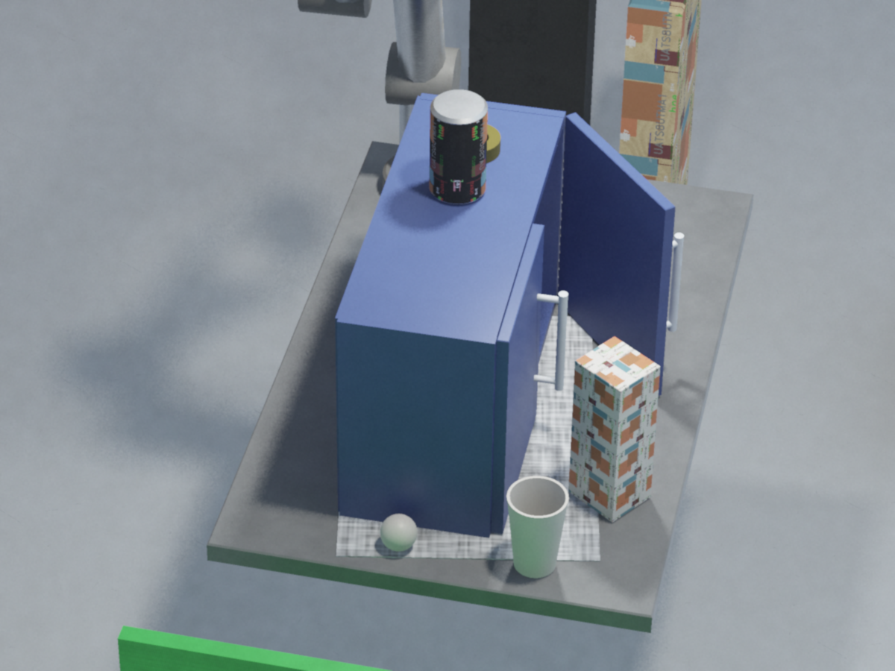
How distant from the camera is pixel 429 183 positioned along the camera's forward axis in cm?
355.6

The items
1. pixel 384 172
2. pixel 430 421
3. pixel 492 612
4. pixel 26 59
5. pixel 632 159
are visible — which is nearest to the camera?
pixel 430 421

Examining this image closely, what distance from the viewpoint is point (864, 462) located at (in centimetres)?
487.3

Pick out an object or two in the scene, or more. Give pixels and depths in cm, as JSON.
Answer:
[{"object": "can", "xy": [458, 147], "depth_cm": 348.4}, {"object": "box", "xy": [613, 429], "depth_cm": 347.1}]

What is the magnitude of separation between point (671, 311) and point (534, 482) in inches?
13.58

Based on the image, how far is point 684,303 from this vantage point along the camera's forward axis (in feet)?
12.708

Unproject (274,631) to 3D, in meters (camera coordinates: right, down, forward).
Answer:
(-0.259, 0.442, 4.566)

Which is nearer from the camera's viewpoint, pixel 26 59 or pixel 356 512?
pixel 356 512

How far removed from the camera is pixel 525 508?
3482 millimetres

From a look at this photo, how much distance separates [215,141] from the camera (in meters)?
5.521

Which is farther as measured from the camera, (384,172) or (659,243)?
(384,172)

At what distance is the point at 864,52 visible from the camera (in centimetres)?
576.5

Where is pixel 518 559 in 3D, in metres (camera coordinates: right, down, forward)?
(0.081, 0.254, 3.474)

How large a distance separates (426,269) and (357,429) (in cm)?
19.8

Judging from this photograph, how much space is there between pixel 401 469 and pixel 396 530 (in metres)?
0.070

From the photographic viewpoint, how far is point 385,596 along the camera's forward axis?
462.7 cm

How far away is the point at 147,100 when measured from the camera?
5617 mm

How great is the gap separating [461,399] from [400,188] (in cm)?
29.6
